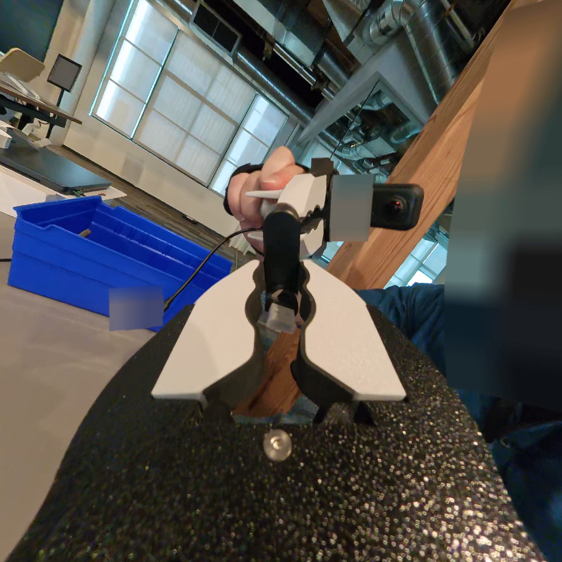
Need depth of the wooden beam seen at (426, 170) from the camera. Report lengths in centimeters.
77.1 centimeters.
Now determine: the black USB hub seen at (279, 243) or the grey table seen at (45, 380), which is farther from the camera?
The grey table.
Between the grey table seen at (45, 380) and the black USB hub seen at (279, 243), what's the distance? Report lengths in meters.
0.273 meters.
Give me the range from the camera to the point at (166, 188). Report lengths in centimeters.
469.7 centimeters.
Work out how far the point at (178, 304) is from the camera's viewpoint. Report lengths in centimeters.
34.8 centimeters.
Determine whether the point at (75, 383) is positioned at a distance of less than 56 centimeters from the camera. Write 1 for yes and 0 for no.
1
